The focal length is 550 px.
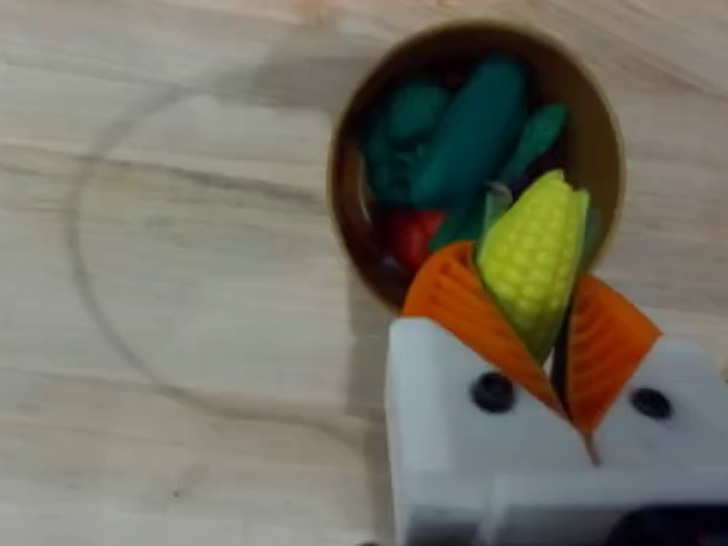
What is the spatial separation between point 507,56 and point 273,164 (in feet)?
0.524

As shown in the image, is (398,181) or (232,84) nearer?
(398,181)

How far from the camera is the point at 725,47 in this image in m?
0.369

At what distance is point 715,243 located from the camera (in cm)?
36.9

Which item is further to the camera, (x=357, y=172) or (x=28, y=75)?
(x=28, y=75)

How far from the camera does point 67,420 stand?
1.166 feet

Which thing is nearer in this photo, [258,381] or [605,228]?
[605,228]

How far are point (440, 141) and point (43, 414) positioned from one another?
0.981ft

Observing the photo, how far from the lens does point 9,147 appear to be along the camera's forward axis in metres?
0.354

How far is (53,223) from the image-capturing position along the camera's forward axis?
1.165 feet

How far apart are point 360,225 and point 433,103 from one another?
7.4cm

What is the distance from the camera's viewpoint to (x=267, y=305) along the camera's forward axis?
35.9 centimetres

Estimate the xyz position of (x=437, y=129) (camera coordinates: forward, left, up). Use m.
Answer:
(0.277, -0.037, 0.072)

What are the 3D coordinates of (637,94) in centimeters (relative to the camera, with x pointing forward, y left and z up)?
(36.7, -18.4, 11.9)

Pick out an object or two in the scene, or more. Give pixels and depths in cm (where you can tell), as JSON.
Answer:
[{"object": "bucket", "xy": [348, 197], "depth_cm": 30.2}, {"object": "vegetable", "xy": [534, 260]}]

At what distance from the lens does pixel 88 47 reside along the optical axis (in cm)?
35.6

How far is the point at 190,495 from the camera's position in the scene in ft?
1.173

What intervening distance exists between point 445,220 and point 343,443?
17.2 centimetres
